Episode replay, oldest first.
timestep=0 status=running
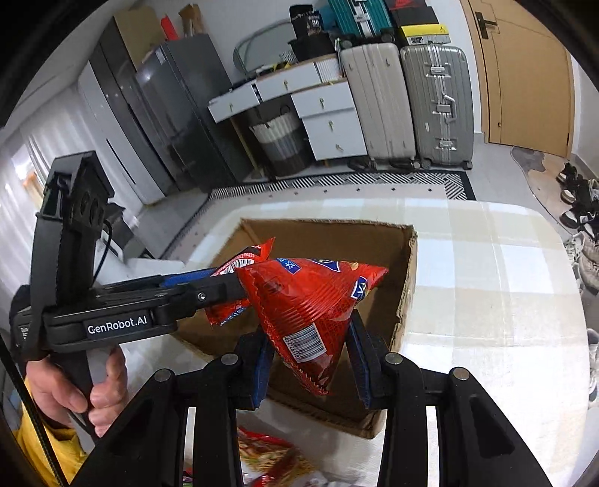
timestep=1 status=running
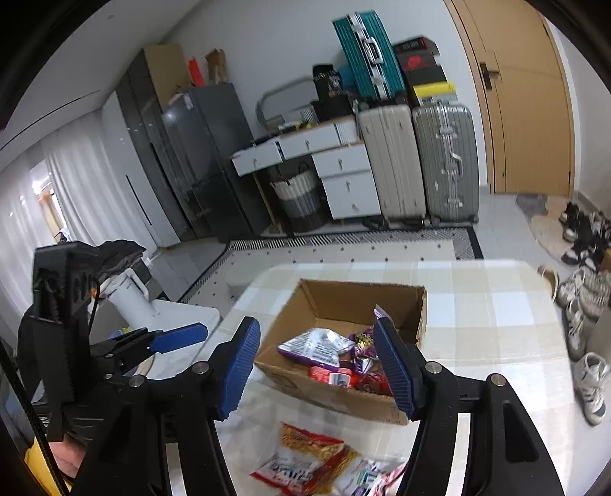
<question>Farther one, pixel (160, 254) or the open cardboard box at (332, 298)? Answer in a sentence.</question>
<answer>Between pixel (160, 254) and the open cardboard box at (332, 298), the more distant from the lens is pixel (160, 254).</answer>
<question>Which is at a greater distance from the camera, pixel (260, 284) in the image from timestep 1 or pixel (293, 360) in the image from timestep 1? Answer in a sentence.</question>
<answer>Comparing pixel (260, 284) in the image from timestep 1 with pixel (293, 360) in the image from timestep 1, the object at greater depth is pixel (260, 284) in the image from timestep 1.</answer>
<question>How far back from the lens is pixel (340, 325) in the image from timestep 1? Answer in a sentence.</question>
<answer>The camera's distance to pixel (340, 325) in the image from timestep 1 comes out to 16.5 inches.</answer>
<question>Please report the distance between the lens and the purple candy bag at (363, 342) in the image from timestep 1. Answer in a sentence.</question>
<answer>Along the camera's viewing axis, the purple candy bag at (363, 342) in the image from timestep 1 is 14.1 inches out.</answer>
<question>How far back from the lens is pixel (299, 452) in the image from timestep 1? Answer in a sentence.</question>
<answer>Pixel (299, 452) in the image from timestep 1 is at a depth of 8.9 inches.</answer>
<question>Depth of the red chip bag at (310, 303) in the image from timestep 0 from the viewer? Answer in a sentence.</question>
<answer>From the look of it, the red chip bag at (310, 303) in the image from timestep 0 is 3.2 inches from the camera.</answer>
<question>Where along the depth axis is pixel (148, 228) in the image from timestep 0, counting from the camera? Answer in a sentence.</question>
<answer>The depth of pixel (148, 228) in the image from timestep 0 is 97.3 inches.</answer>
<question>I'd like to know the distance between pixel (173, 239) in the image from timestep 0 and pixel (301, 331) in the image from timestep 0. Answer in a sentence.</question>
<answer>The real-world distance between pixel (173, 239) in the image from timestep 0 and pixel (301, 331) in the image from timestep 0 is approximately 88.1 inches.</answer>
